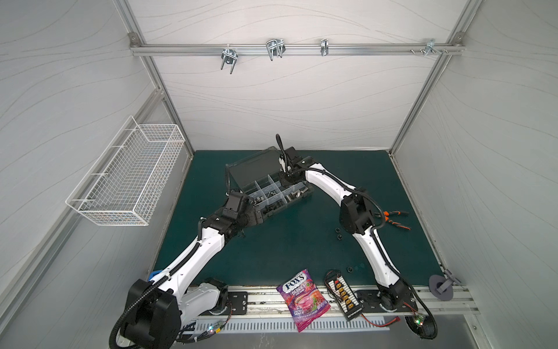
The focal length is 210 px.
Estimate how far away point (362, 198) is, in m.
0.635
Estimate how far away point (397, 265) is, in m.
0.675
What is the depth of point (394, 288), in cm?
65.2
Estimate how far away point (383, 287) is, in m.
0.669
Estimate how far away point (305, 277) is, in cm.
78.6
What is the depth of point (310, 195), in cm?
104.3
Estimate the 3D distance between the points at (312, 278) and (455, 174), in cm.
68.8
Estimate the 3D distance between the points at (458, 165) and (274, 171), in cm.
77.5
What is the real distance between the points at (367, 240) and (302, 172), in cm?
30.5
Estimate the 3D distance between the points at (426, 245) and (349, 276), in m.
0.375
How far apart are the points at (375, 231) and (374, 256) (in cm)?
7.4
